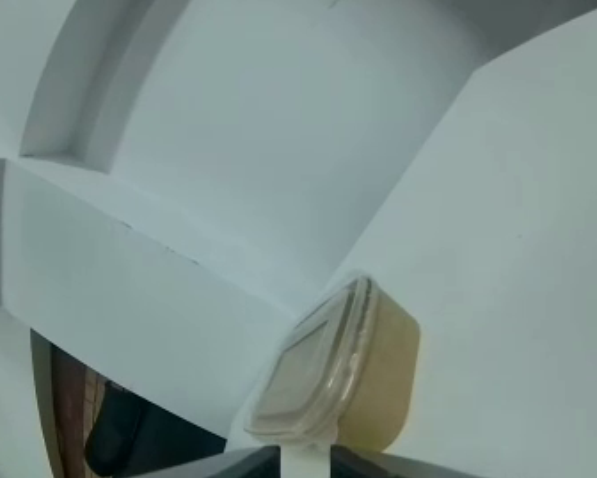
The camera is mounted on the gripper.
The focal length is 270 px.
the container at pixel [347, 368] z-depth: 12.1 cm
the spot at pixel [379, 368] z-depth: 12.4 cm
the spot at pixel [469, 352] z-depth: 11.1 cm
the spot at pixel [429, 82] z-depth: 54.3 cm
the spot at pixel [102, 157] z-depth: 60.6 cm
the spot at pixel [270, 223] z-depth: 61.9 cm
